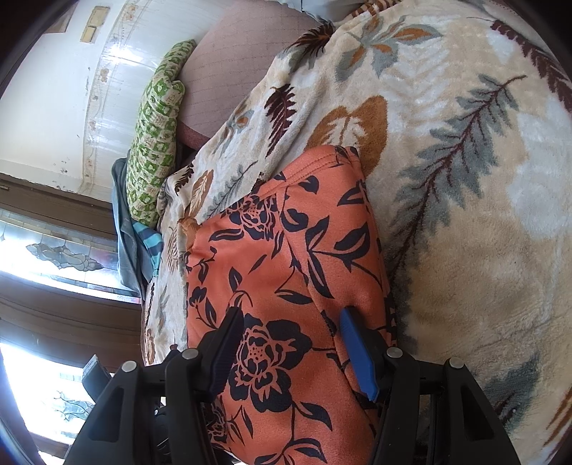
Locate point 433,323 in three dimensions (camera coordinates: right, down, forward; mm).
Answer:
(81, 40, 100)

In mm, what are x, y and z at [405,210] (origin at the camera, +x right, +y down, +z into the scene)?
(77, -28, 131)

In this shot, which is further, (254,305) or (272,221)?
(272,221)

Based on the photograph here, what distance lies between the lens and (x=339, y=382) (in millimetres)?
95

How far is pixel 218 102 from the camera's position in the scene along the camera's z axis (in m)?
0.434

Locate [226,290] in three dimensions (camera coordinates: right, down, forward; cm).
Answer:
(-6.0, 3.6, 19.9)

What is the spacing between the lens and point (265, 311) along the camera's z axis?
0.139 m

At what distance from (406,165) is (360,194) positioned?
5.0 cm

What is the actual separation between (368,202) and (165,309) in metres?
0.528

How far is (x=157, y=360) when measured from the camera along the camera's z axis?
1.581 ft

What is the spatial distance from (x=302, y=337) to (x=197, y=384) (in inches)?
2.69

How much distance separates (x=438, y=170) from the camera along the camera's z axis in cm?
11.4

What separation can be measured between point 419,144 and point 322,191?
0.285 feet

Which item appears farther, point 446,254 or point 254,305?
point 254,305

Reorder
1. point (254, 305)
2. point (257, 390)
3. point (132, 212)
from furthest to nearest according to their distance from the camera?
point (132, 212)
point (254, 305)
point (257, 390)

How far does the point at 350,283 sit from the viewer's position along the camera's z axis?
11.2cm

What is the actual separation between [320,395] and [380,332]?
4.5 cm

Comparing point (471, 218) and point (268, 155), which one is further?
point (268, 155)

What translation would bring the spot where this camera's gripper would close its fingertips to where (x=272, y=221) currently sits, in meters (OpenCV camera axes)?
(-0.015, -0.061, 0.041)

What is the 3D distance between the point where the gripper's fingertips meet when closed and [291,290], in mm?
15

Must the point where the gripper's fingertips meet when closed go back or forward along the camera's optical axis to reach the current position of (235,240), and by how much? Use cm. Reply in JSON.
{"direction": "forward", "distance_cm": 8.4}

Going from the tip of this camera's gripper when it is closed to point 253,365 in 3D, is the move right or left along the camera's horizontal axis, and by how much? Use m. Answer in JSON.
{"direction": "left", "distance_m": 0.025}

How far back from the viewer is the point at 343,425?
80mm

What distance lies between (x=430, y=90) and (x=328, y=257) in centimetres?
17.4

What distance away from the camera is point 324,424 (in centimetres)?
8.5

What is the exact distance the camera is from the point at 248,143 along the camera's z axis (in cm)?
32.9

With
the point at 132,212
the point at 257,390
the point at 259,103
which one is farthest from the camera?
the point at 132,212
